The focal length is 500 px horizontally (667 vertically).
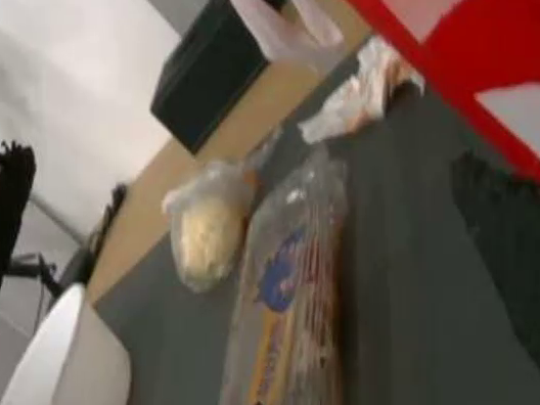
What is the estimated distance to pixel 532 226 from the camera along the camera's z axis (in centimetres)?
10.4

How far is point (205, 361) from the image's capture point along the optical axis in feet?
1.600

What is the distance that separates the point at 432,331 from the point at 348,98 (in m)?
0.203

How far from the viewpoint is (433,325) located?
31.6cm

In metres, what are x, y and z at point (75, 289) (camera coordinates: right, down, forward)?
(-0.251, 0.085, 0.621)

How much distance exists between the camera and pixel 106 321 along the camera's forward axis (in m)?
0.761

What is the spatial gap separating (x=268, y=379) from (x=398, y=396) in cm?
8.2

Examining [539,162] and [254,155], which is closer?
[539,162]

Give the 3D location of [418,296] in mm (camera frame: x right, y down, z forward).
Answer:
(92, 44, 333)

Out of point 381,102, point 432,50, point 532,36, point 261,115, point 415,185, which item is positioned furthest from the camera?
point 261,115

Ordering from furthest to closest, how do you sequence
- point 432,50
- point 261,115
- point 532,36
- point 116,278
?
point 116,278 → point 261,115 → point 432,50 → point 532,36

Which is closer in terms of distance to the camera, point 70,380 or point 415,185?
point 415,185

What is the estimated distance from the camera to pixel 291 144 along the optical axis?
549 mm

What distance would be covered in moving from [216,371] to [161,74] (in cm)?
50.3

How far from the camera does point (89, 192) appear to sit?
1145 mm

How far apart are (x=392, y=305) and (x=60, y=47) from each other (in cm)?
81.2

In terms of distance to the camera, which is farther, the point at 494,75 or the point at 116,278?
the point at 116,278

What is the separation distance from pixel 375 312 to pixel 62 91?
2.755ft

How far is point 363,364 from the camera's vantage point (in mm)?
342

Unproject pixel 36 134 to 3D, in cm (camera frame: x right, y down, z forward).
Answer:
(-52.6, -11.4, 106.0)

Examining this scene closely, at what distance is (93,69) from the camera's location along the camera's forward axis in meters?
0.950

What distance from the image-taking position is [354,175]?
1.440 feet

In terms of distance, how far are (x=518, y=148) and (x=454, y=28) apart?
0.160 ft
